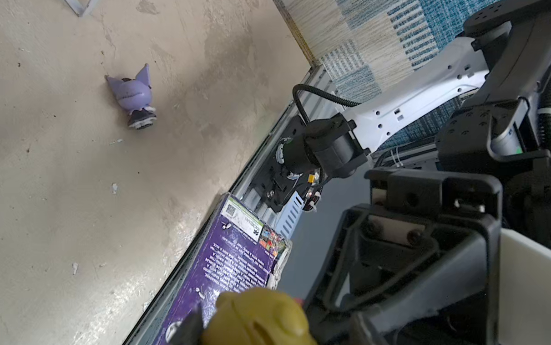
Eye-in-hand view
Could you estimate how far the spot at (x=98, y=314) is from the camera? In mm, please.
About 304 mm

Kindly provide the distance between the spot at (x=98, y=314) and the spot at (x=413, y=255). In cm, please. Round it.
About 30 cm

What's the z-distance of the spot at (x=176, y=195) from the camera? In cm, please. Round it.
About 39 cm

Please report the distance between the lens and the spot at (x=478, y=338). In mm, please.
About 134 mm

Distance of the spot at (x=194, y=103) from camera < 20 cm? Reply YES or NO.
NO

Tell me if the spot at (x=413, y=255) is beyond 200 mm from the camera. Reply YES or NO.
NO

